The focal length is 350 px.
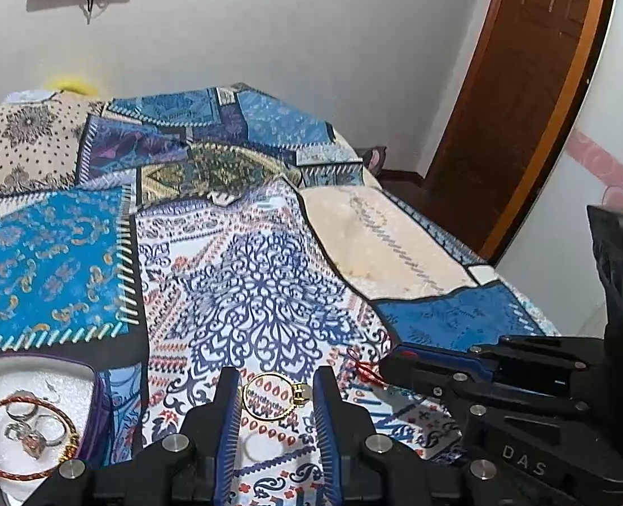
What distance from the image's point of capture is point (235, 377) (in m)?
0.11

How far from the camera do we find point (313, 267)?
0.885ft

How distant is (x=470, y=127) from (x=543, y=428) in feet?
6.95

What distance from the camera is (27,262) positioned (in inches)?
8.71

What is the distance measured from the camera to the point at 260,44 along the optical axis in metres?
1.31

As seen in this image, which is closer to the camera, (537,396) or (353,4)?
(537,396)

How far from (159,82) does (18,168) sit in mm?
1014

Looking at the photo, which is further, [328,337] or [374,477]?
[328,337]

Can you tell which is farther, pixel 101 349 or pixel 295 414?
pixel 101 349

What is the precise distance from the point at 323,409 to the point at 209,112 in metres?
0.77

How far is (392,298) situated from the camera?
26.5cm

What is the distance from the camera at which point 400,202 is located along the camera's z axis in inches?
18.02

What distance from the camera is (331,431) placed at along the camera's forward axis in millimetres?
82

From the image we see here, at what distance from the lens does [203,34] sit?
116.5 centimetres

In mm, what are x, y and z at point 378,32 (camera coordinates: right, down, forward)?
(361, -1133, 1494)

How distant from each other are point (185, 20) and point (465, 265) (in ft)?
4.45

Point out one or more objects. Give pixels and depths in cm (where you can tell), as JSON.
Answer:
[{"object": "red-gold twisted bangle", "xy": [22, 438]}, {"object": "patterned bedspread", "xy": [222, 277], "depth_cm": 23.1}, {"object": "gold ring", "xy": [277, 397]}]

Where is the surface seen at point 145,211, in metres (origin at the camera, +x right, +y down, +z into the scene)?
(-0.160, -0.044, 0.309)
